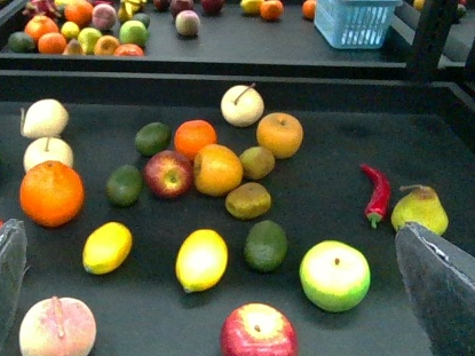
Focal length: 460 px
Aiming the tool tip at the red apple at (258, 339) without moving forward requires 3.2 in right and 13.8 in down.
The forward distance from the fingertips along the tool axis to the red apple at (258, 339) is 9.0 in.
